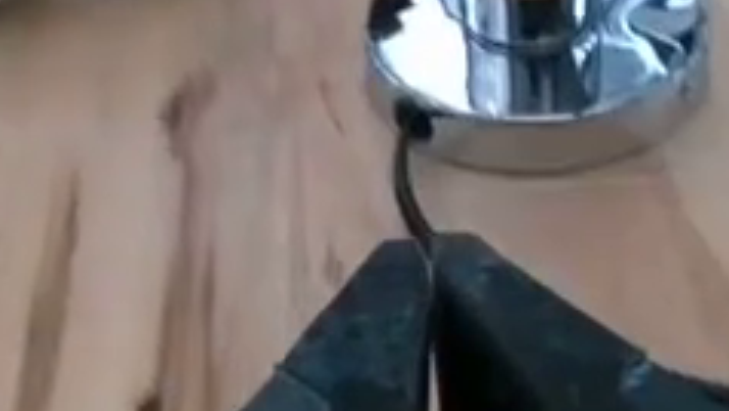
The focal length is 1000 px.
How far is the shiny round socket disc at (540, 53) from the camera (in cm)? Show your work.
Physical size ≈ 9.2 cm
Edges: (368, 60), (704, 47)
Size in the image = √((704 - 368)² + (60 - 47)²) = 336 px
Depth = focal length × physical size / size in the image = 1000 × 9.2 / 336 = 27.4 cm
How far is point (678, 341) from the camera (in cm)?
21.5
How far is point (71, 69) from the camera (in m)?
0.33
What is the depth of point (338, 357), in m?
0.08
